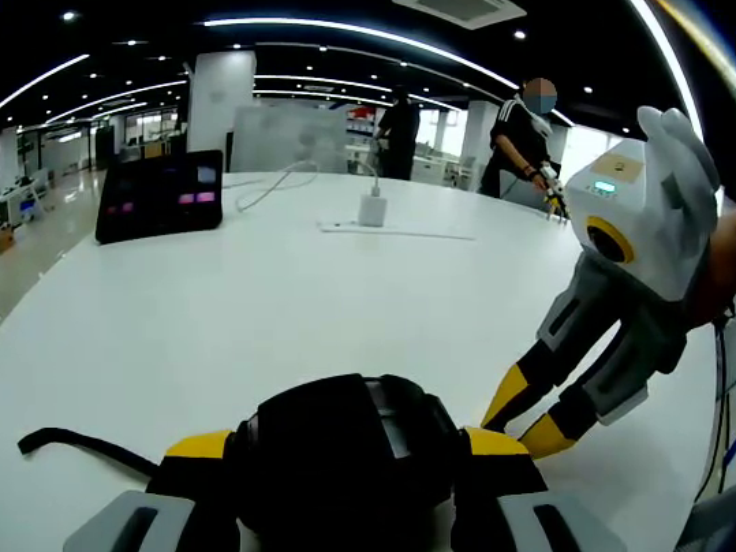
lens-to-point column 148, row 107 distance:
3.619 m
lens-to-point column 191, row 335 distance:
0.208 m
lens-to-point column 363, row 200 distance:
0.475 m
